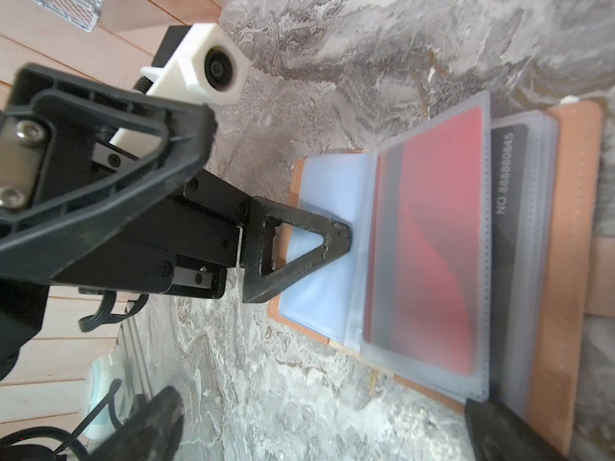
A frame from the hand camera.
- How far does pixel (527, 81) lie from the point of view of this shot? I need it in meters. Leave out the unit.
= 0.110
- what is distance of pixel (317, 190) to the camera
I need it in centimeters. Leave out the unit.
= 18.0
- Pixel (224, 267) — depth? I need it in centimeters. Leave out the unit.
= 19.5
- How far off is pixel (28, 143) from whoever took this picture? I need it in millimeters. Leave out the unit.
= 99
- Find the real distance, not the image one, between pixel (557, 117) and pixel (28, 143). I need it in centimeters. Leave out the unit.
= 17.5
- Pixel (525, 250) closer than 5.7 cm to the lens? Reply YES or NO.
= NO
